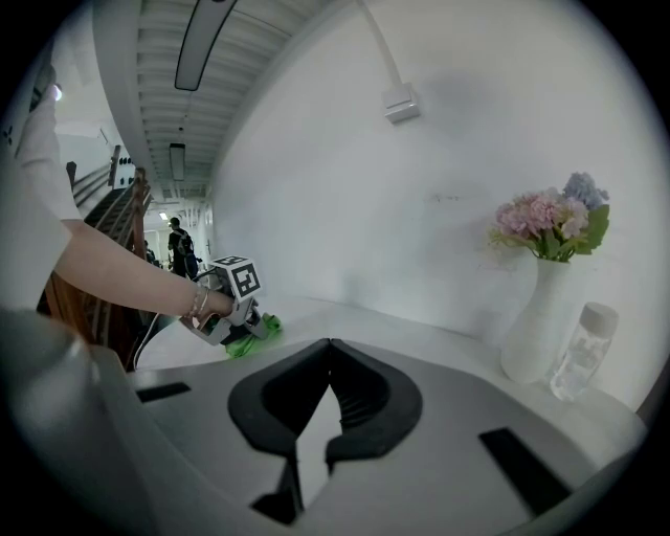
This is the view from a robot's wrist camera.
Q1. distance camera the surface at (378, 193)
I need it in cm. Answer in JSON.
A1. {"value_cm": 40.3}

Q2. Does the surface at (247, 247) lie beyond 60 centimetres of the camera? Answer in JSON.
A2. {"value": true}

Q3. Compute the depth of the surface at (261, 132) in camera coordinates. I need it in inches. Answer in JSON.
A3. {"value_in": 32.0}

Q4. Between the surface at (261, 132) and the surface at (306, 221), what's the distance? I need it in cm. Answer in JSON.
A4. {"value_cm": 80.6}

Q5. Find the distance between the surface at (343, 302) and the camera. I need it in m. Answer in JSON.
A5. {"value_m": 0.547}

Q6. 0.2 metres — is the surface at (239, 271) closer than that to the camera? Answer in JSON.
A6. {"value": false}

